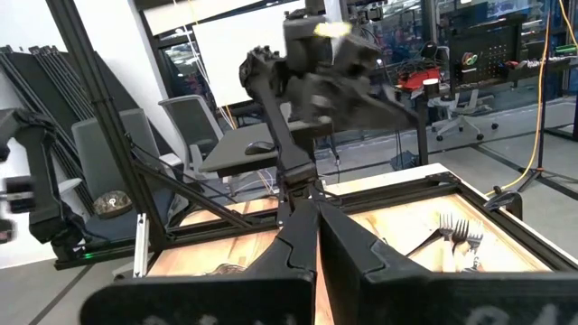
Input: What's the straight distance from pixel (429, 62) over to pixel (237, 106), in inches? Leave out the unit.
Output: 78
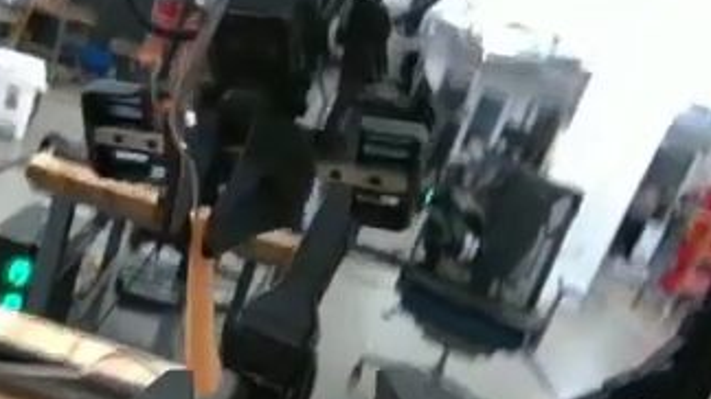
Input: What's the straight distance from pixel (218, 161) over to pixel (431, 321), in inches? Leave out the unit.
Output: 102
